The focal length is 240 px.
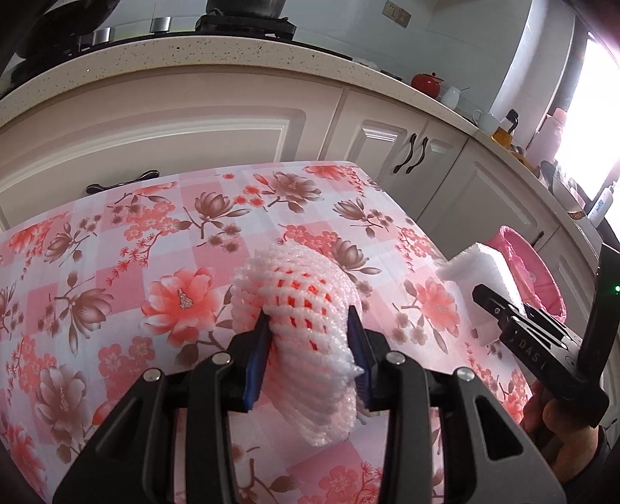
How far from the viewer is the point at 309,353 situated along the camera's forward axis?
0.294ft

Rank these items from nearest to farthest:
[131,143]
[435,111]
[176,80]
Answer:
[176,80], [131,143], [435,111]

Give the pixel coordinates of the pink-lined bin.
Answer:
[534, 271]

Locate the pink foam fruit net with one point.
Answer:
(302, 306)

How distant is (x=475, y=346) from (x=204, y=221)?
0.379m

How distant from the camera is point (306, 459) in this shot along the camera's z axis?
0.132 metres

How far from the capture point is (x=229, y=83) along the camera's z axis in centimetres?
25.3

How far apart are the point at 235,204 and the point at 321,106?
23.3cm

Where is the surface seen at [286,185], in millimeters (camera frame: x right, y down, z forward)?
(-32, -105, 346)

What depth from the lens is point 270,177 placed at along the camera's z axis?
0.347 metres

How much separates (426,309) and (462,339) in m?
0.069

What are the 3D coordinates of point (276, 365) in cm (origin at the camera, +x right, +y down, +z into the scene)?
(-1.5, 5.1, 10.2)

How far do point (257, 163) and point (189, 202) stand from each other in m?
0.164

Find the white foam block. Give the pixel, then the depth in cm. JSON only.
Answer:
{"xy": [481, 271], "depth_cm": 18.3}

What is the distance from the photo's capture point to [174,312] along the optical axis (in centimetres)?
18.1

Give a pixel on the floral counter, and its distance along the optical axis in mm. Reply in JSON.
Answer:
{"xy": [135, 240], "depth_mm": 211}

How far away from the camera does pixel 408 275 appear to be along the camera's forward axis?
291 millimetres

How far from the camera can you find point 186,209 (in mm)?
261

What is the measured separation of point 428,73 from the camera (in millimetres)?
813

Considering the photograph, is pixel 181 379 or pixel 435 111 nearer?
pixel 181 379

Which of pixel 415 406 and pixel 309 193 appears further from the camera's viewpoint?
pixel 309 193
